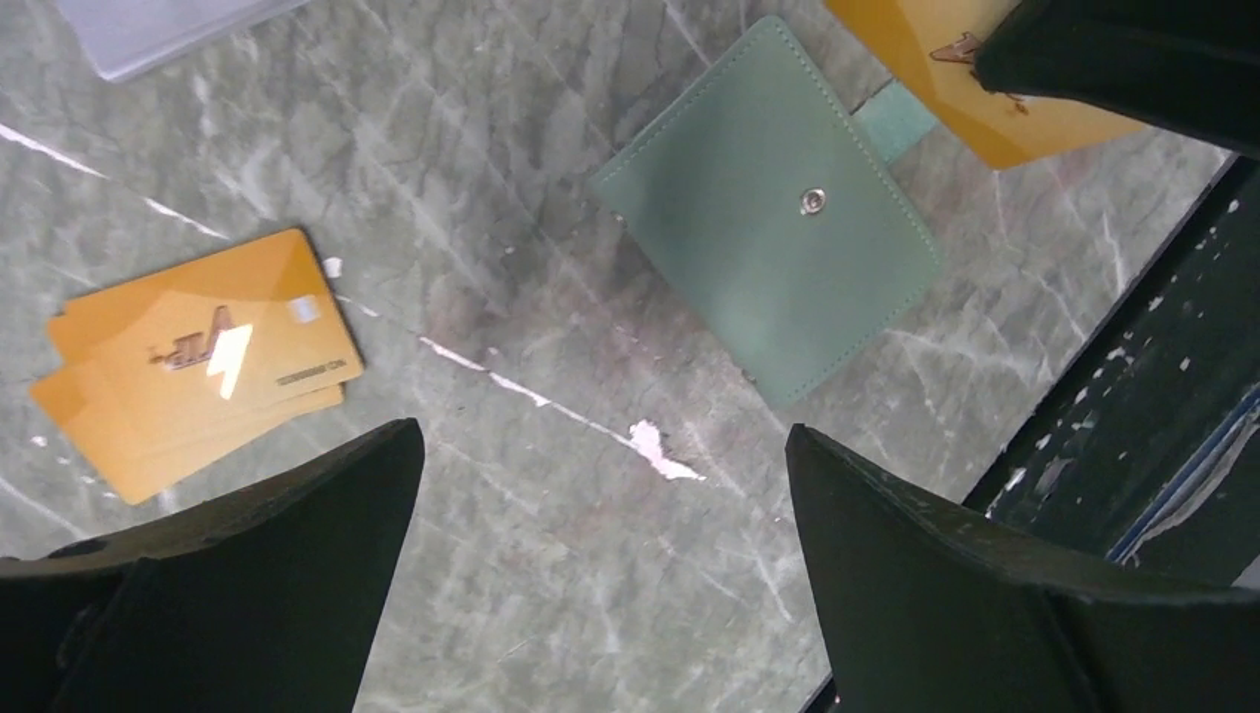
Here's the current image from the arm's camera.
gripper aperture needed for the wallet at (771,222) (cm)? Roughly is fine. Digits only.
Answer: 10
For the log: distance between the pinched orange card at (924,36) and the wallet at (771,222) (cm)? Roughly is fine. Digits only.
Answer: 7
